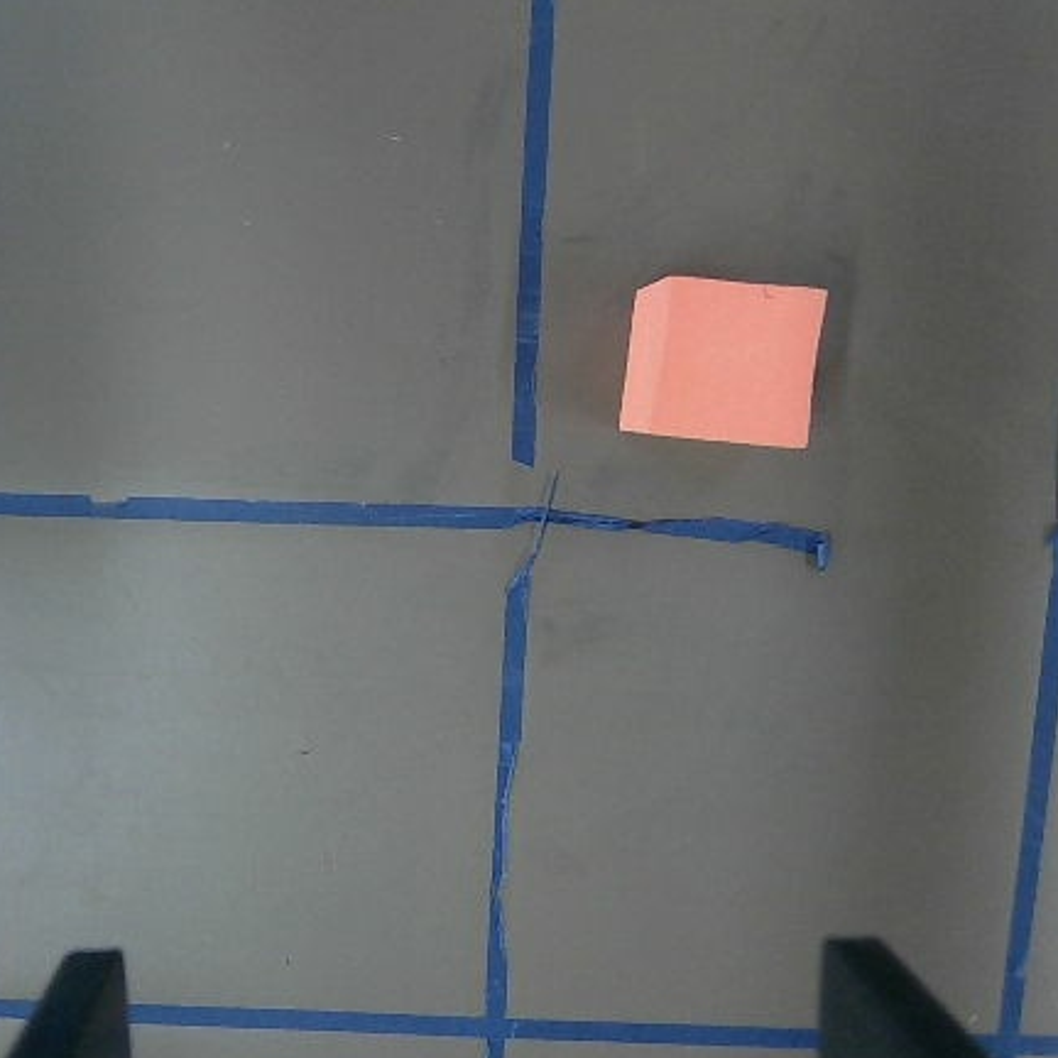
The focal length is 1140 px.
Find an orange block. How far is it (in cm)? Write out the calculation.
Pixel: (721, 363)
Opposite edges: (627, 351), (815, 370)
Size in the image = √((815 − 627)² + (370 − 351)²) = 189 px
Real size ≈ 7.4 cm
Distance = focal length × real size ÷ size in the image = 1140 × 7.4 ÷ 189 = 44.6 cm
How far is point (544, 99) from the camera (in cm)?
46.9
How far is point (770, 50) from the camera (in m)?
0.463
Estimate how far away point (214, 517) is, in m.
0.496
